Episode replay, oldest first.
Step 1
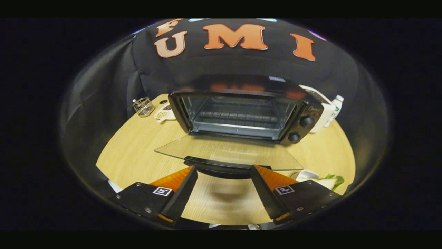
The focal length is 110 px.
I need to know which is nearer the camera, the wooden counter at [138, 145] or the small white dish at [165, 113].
the wooden counter
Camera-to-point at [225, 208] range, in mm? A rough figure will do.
208 mm
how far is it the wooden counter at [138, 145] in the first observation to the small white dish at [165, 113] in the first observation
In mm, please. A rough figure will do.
220 mm
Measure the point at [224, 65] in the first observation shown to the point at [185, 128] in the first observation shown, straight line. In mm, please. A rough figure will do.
468 mm
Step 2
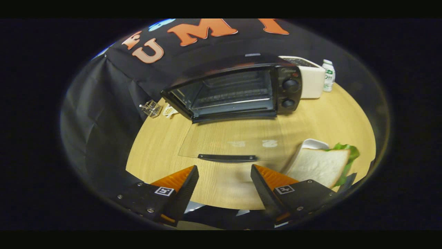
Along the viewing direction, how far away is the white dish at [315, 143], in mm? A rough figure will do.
209 mm
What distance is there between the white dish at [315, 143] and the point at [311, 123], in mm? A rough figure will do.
88 mm
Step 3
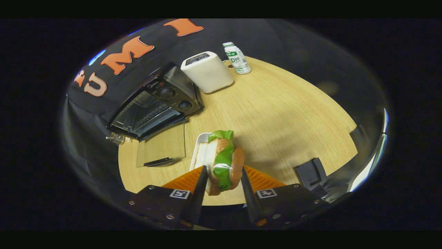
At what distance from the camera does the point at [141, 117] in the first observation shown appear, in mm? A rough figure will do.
518 mm
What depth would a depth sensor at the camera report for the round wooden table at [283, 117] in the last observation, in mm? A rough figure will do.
254 mm
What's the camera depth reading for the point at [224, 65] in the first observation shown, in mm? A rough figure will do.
541 mm
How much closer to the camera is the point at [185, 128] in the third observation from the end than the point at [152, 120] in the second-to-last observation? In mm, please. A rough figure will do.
280 mm
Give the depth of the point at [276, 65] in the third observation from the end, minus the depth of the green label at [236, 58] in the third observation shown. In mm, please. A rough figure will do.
144 mm
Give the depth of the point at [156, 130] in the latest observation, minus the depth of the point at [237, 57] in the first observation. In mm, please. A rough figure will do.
-90 mm
